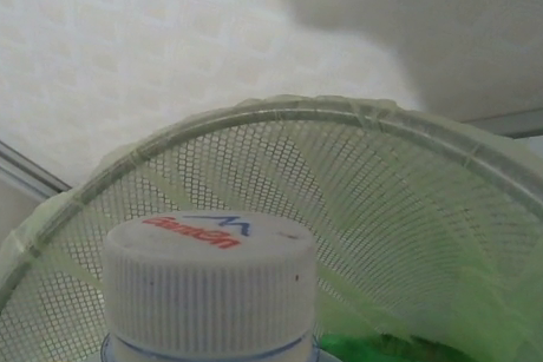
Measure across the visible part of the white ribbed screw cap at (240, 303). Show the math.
Physical size ≈ 3.7 cm
Edge pixels: (105, 303), (314, 303)
Size in the image = 314 − 105 = 209 px
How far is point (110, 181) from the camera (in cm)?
21.7
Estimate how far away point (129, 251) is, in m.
0.076
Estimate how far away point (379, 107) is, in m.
0.148
